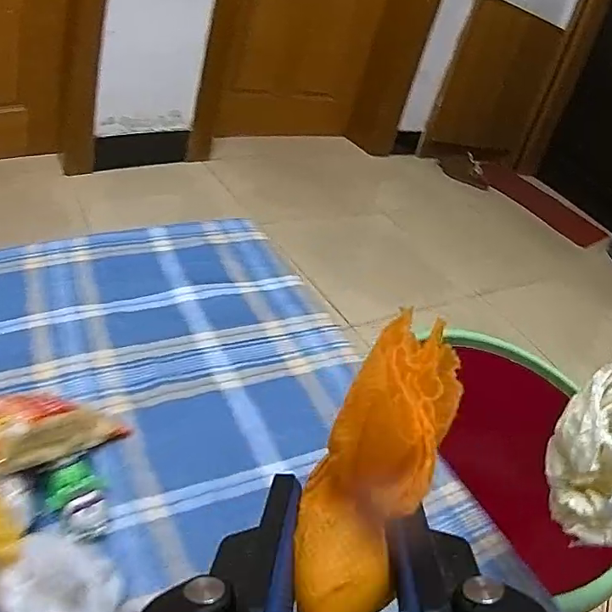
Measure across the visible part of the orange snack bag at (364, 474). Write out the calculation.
Real span ≈ 2.3 cm
Edge pixels: (321, 460), (424, 495)
Span in pixels = √((424 - 321)² + (495 - 460)²) = 109 px
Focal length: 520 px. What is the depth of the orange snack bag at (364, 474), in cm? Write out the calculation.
Distance = focal length · real span / span in pixels = 520 · 2.3 / 109 = 11.0 cm
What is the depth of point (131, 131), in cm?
153.1
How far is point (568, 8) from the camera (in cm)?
213.3
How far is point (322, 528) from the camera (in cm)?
10.4
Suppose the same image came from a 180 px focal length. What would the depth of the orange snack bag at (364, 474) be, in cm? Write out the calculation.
Distance = focal length · real span / span in pixels = 180 · 2.3 / 109 = 3.8 cm
